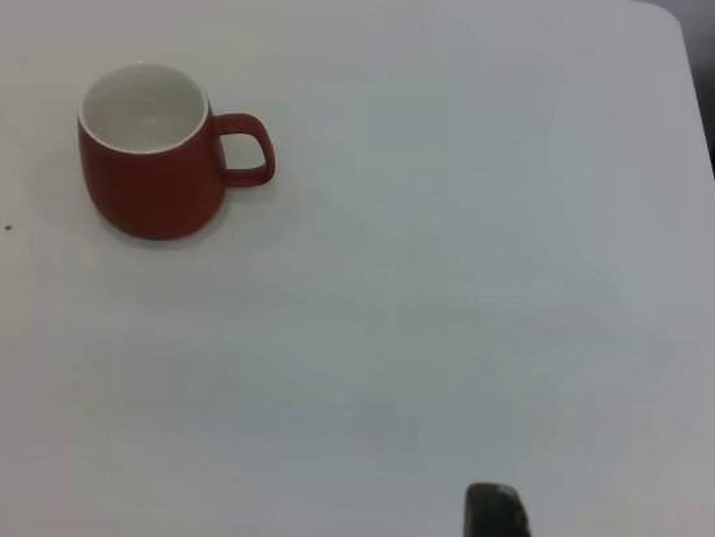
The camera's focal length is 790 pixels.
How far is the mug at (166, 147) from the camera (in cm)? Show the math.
Actual size ≈ 11.2 cm
Endpoints: (114, 70), (213, 215)
Size in pixels = sqrt((213 - 114)^2 + (215 - 70)^2) = 176 px
Distance from the camera = focal length * actual size / size in pixels = 790 * 11.2 / 176 = 50.3 cm
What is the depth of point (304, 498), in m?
0.47
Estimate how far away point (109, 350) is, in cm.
50.8
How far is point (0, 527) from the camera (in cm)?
44.8
